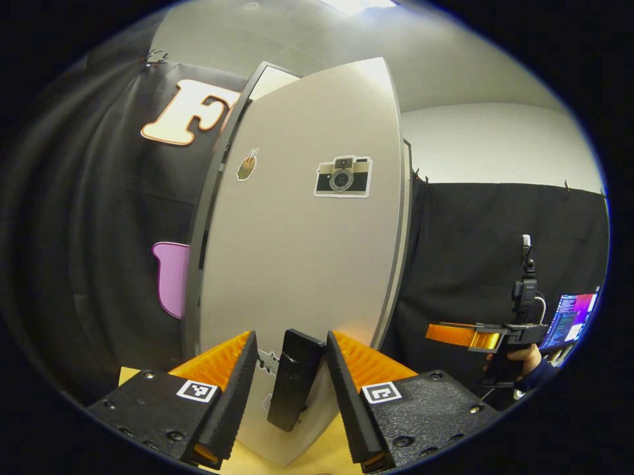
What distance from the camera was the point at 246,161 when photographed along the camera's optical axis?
0.25m

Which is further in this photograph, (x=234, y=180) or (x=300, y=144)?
(x=234, y=180)

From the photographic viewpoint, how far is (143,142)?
427 mm

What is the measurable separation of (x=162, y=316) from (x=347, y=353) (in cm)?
69.2

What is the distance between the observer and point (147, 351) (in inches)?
18.11

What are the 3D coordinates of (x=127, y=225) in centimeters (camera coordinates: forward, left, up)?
(44.2, 56.4, 4.6)

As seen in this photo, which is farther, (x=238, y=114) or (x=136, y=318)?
(x=136, y=318)

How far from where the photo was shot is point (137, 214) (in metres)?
0.46

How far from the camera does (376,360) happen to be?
0.10 m

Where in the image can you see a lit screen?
(572,320)

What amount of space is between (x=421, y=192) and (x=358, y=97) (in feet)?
4.88

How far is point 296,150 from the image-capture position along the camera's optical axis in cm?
19.7

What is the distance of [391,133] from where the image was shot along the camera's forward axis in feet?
0.45

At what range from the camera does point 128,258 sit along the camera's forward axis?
0.45 metres

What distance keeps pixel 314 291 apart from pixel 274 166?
152 millimetres

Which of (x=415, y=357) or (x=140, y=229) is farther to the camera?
(x=415, y=357)

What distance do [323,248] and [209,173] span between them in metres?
0.24

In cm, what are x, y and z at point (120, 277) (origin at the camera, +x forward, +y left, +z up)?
(43.0, 60.2, -14.0)
